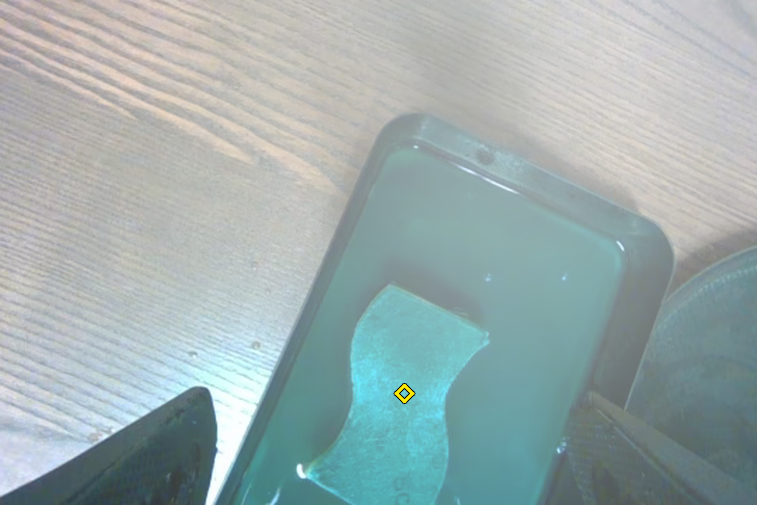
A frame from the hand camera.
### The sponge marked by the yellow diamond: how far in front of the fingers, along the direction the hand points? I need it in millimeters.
118 millimetres

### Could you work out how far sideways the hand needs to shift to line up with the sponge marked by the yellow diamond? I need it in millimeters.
7 millimetres right

